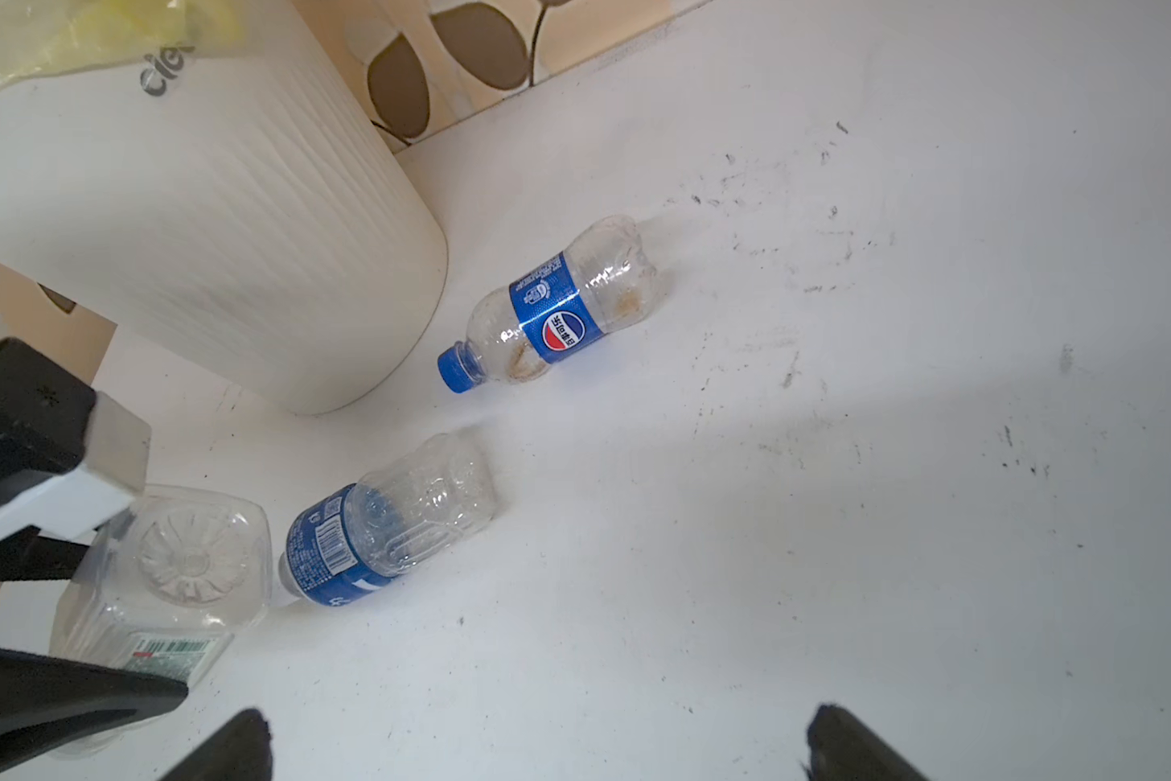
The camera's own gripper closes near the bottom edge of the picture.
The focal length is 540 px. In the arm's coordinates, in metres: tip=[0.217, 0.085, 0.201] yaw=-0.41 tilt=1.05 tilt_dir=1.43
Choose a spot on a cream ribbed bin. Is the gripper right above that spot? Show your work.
Cream ribbed bin: pixel (217, 239)
Going straight down, the gripper lands at: (714, 754)
Error right in the image ≈ -0.219 m
Error up in the image ≈ 0.248 m
Image right, in the arm's axes = (cos(yaw), sin(yaw)) = (cos(-0.41), sin(-0.41)) = (0.917, -0.399)
Image up, in the arm's axes = (-sin(yaw), cos(yaw)) = (0.399, 0.917)
Move = error right · image right + error up · image up = -0.219 · (0.917, -0.399) + 0.248 · (0.399, 0.917) = (-0.102, 0.315) m
New position = tip + move = (0.217, 0.085) + (-0.102, 0.315) = (0.115, 0.400) m
Length of the move = √((-0.102)² + 0.315²) = 0.331 m
Lined up (within 0.02 m)? 0.331 ≥ 0.02, so no
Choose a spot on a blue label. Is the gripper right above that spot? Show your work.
Blue label: pixel (339, 549)
Going straight down, the gripper lands at: (714, 754)
Error right in the image ≈ -0.189 m
Error up in the image ≈ 0.100 m
Image right, in the arm's axes = (cos(yaw), sin(yaw)) = (cos(-0.41), sin(-0.41)) = (0.917, -0.399)
Image up, in the arm's axes = (-sin(yaw), cos(yaw)) = (0.399, 0.917)
Move = error right · image right + error up · image up = -0.189 · (0.917, -0.399) + 0.100 · (0.399, 0.917) = (-0.133, 0.167) m
New position = tip + move = (0.217, 0.085) + (-0.133, 0.167) = (0.084, 0.252) m
Length of the move = √((-0.133)² + 0.167²) = 0.213 m
Lined up (within 0.02 m)? 0.213 ≥ 0.02, so no
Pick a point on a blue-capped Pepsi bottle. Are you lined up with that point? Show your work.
Blue-capped Pepsi bottle: pixel (556, 310)
Going straight down, the gripper lands at: (714, 754)
Error right in the image ≈ -0.049 m
Error up in the image ≈ 0.222 m
Image right, in the arm's axes = (cos(yaw), sin(yaw)) = (cos(-0.41), sin(-0.41)) = (0.917, -0.399)
Image up, in the arm's axes = (-sin(yaw), cos(yaw)) = (0.399, 0.917)
Move = error right · image right + error up · image up = -0.049 · (0.917, -0.399) + 0.222 · (0.399, 0.917) = (0.044, 0.223) m
New position = tip + move = (0.217, 0.085) + (0.044, 0.223) = (0.261, 0.308) m
Length of the move = √(0.044² + 0.223²) = 0.227 m
Lined up (within 0.02 m)? 0.227 ≥ 0.02, so no
